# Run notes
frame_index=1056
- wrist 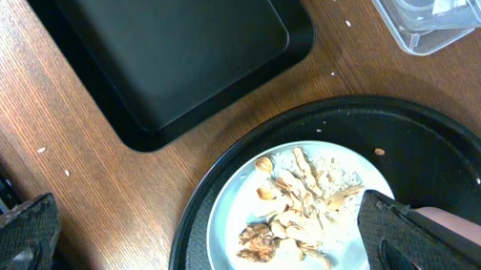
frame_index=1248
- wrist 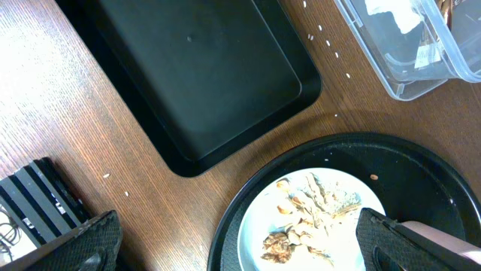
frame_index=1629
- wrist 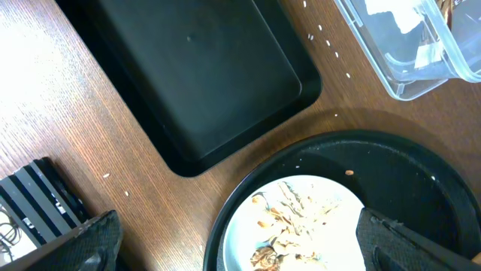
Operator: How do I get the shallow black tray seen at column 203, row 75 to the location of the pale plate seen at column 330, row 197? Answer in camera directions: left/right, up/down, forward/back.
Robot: 6.1 inches to the right, then 5.8 inches down, then 0.5 inches forward
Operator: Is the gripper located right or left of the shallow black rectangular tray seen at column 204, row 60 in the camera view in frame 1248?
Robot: right
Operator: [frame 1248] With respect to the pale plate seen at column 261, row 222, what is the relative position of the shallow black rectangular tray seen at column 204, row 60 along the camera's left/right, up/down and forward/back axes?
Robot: 2.7 inches to the left, then 7.7 inches up, then 0.7 inches back
